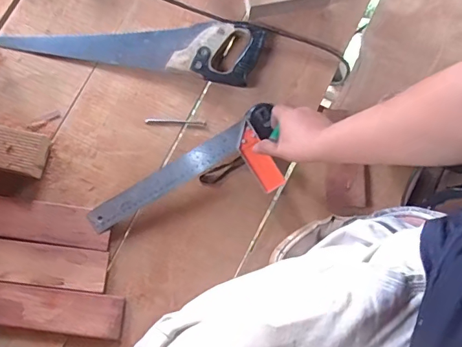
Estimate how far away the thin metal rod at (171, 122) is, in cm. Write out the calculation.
Edges: (144, 121), (206, 123)
Actual size ≈ 10.7 cm
Size in pixels = √((206 − 144)² + (123 − 121)²) = 62 px
Focal length ≈ 430 px
Depth = focal length × actual size ÷ size in pixels = 430 × 10.7 ÷ 62 = 74.2 cm
